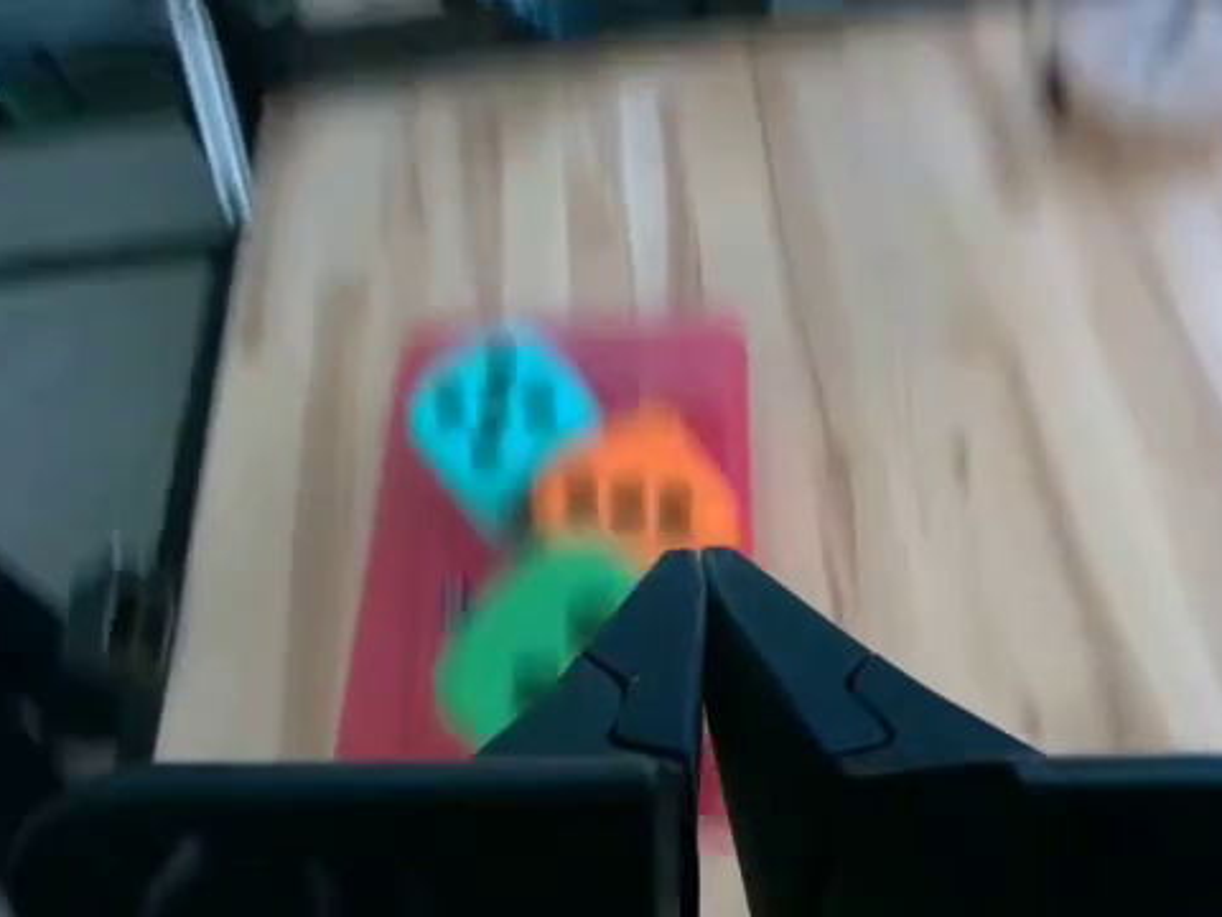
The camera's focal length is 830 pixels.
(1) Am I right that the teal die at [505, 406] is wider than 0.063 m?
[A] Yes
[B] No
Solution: [A] Yes
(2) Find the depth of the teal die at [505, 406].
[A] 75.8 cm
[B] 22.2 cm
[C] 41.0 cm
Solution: [C] 41.0 cm
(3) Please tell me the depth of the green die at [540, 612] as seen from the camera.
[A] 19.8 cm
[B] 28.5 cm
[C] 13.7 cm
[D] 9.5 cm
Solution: [B] 28.5 cm
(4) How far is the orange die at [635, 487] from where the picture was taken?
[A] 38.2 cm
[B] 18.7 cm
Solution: [A] 38.2 cm
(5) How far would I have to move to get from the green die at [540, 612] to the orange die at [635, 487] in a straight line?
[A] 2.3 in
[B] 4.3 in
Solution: [B] 4.3 in
